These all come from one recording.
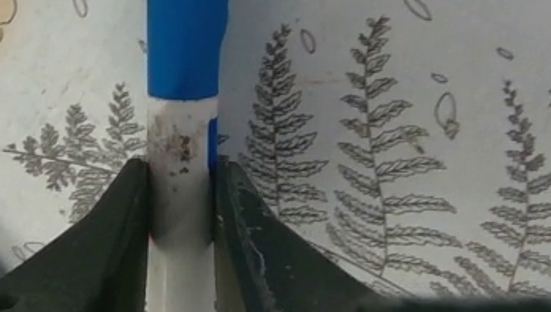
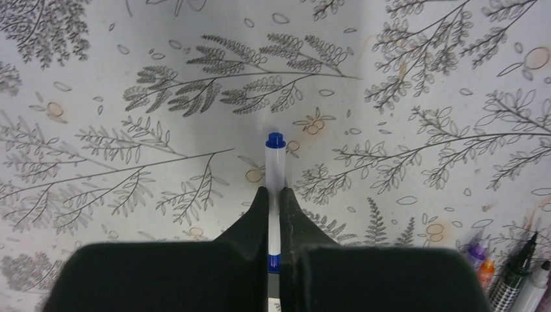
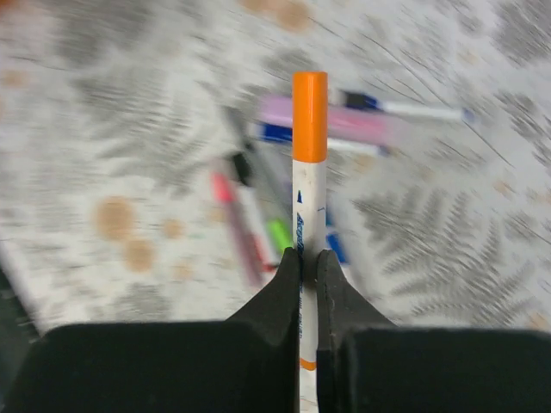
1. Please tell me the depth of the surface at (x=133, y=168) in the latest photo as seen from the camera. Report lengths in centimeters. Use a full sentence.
The surface at (x=133, y=168) in the latest photo has a depth from the camera of 34.8 cm.
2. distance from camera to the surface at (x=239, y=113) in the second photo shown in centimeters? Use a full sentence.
The z-distance from the camera to the surface at (x=239, y=113) in the second photo shown is 13.5 cm.
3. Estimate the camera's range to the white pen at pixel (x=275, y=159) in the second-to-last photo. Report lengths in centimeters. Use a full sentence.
From the lens, the white pen at pixel (x=275, y=159) in the second-to-last photo is about 13.7 cm away.
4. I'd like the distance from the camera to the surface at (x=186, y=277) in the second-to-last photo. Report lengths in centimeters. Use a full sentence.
Seen from the camera, the surface at (x=186, y=277) in the second-to-last photo lies at a depth of 3.2 cm.
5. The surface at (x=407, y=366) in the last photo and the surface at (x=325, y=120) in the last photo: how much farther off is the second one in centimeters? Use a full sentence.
Compared with the surface at (x=407, y=366) in the last photo, the surface at (x=325, y=120) in the last photo is farther from the lens by 9.7 cm.
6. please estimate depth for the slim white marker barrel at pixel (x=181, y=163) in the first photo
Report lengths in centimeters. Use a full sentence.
Measured from the camera, the slim white marker barrel at pixel (x=181, y=163) in the first photo is 13.8 cm away.
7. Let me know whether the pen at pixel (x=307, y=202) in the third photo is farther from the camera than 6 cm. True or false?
true
